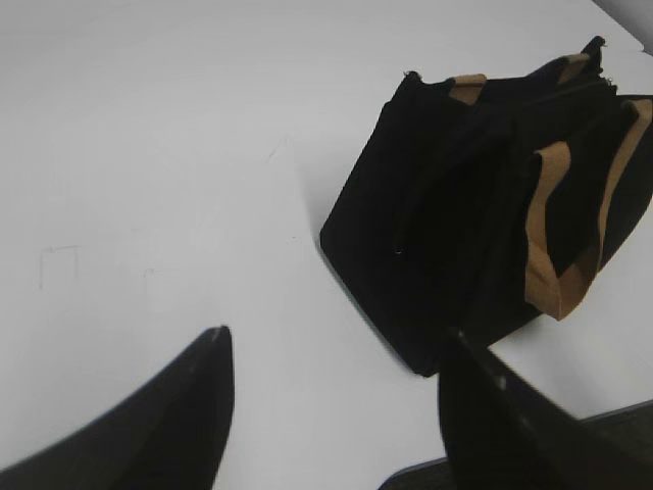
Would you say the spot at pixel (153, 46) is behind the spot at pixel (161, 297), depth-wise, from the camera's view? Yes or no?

Yes.

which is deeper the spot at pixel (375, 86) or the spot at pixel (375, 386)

That would be the spot at pixel (375, 86).

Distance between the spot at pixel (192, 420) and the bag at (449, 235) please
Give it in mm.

About 244 mm.

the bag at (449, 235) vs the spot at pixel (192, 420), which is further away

Looks like the bag at (449, 235).

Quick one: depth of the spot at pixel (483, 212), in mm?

That's 291 mm.

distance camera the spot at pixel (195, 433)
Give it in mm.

It's 90 mm away.

